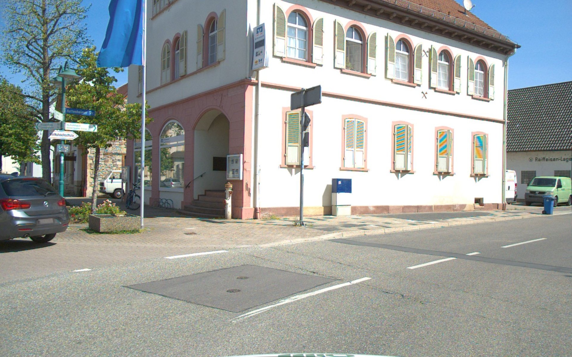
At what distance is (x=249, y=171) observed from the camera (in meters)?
16.6

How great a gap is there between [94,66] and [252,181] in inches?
244

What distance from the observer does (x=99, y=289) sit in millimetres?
6561

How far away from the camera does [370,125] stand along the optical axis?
784 inches

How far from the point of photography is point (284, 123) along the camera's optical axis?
17.4 metres

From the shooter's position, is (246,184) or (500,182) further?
(500,182)

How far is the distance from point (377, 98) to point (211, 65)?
690cm

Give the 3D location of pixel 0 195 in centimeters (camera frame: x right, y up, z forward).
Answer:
(-541, -36, 898)

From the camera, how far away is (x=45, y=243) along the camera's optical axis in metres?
10.1

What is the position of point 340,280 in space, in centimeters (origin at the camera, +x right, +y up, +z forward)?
(78, -157, 755)

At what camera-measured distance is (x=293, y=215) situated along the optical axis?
17640 mm

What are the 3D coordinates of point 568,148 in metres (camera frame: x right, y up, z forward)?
(20.59, 1.96, 35.59)

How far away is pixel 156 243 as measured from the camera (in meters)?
11.2

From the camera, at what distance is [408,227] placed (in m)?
15.5

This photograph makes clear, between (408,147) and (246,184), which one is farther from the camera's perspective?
(408,147)

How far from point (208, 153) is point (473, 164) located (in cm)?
1311

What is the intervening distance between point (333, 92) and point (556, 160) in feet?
86.4

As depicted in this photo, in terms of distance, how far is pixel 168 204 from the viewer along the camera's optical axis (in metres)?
21.9

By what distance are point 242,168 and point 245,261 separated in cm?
758

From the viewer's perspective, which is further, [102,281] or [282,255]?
[282,255]

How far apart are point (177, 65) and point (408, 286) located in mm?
17552

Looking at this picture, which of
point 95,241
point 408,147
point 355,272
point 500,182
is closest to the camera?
point 355,272

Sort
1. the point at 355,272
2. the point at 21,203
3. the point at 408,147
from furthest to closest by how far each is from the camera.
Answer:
the point at 408,147, the point at 21,203, the point at 355,272
